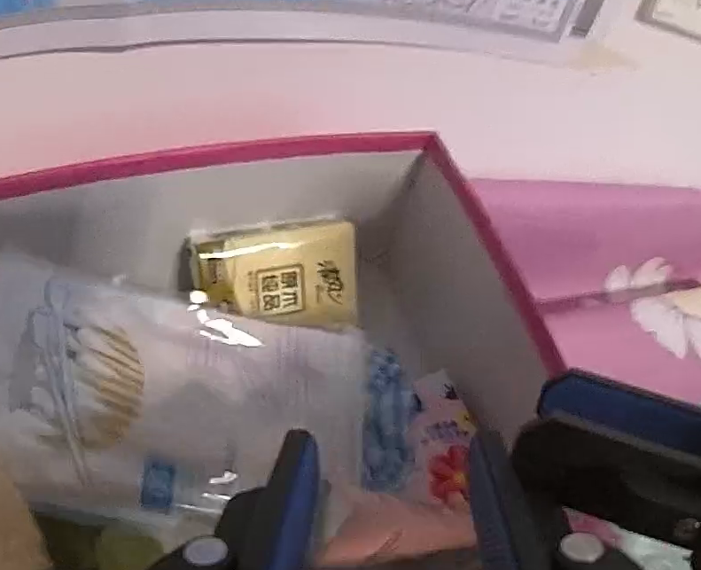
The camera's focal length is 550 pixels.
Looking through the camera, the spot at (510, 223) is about 32.1 cm away.
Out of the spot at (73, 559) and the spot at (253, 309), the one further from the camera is the spot at (253, 309).
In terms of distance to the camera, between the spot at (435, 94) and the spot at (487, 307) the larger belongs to the spot at (435, 94).
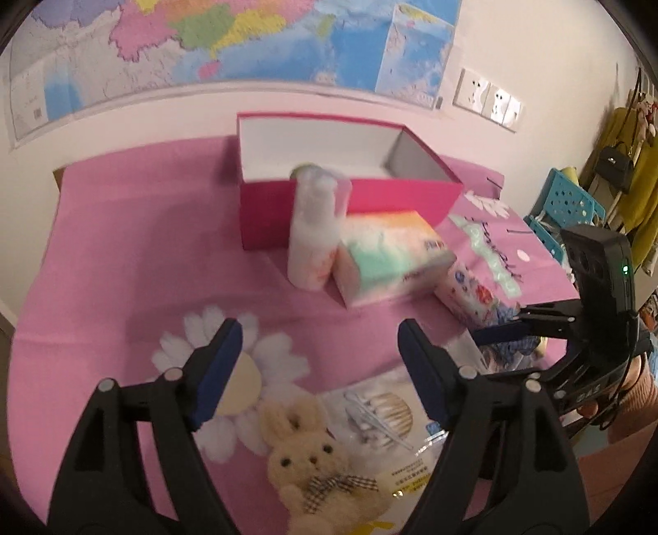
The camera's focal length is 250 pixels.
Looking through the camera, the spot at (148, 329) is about 20.3 cm away.
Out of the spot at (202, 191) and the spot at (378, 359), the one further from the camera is the spot at (202, 191).
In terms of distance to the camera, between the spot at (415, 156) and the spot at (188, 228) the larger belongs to the spot at (415, 156).
